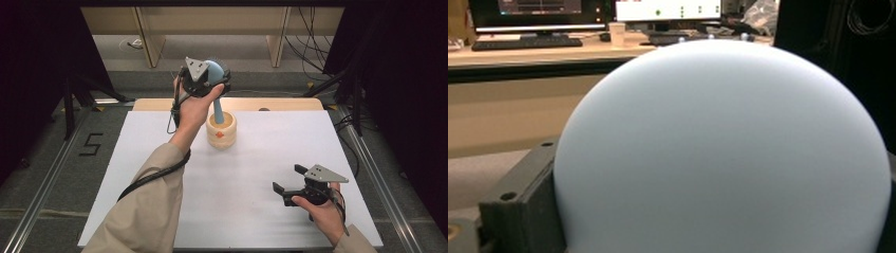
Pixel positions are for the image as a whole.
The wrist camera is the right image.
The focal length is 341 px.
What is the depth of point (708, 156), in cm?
6.6
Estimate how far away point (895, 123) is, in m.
1.10
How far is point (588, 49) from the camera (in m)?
1.40
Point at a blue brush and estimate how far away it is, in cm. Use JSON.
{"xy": [723, 184], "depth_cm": 6.6}
